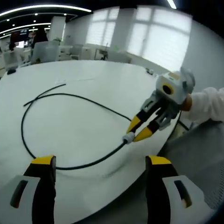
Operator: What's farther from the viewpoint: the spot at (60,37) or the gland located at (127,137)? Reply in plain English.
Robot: The spot at (60,37) is more distant.
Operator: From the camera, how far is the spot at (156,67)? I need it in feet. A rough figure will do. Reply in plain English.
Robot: I'd estimate 7 ft.
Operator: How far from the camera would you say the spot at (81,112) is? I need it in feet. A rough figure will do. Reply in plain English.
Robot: Close to 1 ft.
